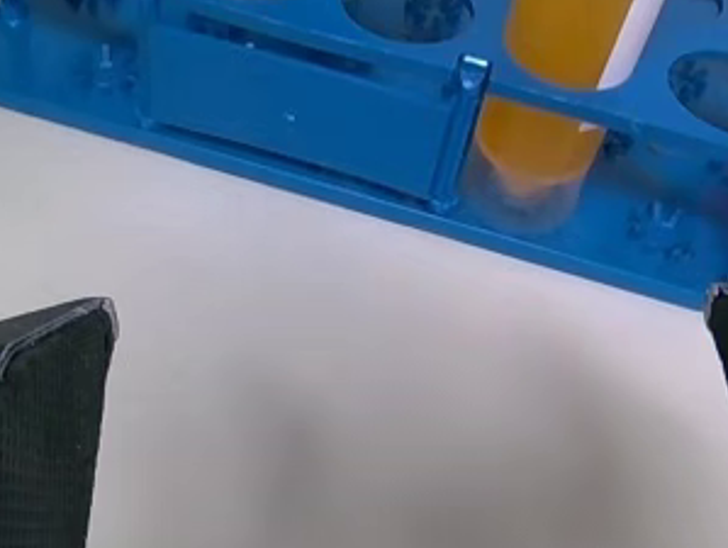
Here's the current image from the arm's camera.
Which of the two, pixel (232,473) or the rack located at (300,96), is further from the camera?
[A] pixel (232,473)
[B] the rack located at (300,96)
[B]
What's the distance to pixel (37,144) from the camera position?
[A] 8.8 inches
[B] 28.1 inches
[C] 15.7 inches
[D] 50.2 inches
[A]
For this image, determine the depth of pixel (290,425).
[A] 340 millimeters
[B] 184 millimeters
[B]
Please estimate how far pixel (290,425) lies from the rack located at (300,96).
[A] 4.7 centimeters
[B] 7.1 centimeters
[B]
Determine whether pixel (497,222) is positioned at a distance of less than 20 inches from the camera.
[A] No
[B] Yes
[B]
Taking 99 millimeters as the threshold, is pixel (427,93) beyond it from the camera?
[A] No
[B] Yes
[B]
